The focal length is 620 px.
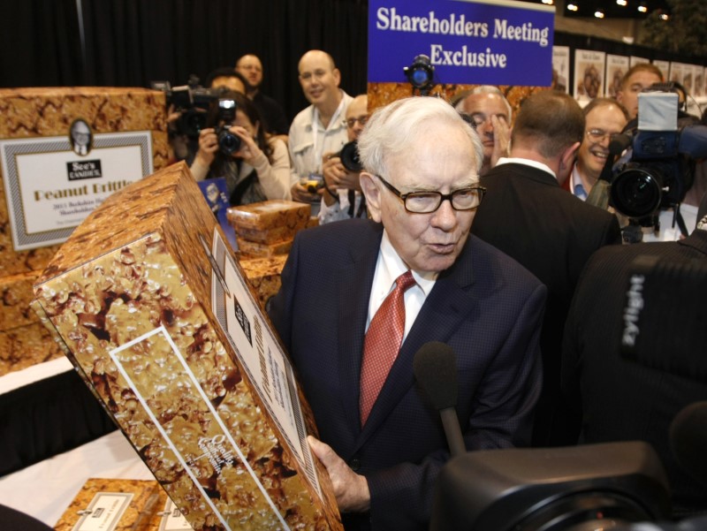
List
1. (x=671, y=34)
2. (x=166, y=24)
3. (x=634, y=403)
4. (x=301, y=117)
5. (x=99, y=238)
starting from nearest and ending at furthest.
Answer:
(x=99, y=238) < (x=634, y=403) < (x=301, y=117) < (x=166, y=24) < (x=671, y=34)

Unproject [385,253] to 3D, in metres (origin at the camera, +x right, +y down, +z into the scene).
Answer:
(0.07, -0.03, 1.35)

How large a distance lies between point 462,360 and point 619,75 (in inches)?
343

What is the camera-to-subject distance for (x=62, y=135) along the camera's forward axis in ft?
5.47

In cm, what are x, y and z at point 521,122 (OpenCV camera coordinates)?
(57, -49, 211)

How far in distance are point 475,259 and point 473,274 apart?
5cm

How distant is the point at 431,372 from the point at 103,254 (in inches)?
16.8

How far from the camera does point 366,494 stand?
3.61 feet

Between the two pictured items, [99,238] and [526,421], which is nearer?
[99,238]

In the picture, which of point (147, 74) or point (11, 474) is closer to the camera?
point (11, 474)

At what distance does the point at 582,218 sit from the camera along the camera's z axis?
190 cm

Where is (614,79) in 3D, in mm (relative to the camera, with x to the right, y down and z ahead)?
(3563, -2544, 8508)

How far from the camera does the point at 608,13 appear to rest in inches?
481

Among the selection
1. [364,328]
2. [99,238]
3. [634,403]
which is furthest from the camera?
[364,328]

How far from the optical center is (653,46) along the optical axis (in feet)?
33.3

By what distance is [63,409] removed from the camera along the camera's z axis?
67.3 inches

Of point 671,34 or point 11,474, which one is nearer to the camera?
point 11,474

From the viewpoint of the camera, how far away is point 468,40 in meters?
2.45

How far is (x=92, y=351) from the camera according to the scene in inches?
25.5

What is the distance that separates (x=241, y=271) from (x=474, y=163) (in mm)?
497

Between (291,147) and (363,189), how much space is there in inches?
111

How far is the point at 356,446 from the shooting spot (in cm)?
121

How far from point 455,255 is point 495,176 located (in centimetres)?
94
